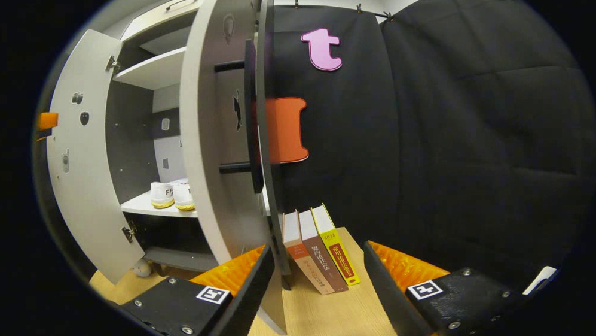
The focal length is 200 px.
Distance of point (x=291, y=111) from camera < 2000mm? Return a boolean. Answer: True
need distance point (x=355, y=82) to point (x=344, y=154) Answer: Approx. 400mm.
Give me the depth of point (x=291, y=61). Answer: Approx. 763mm.
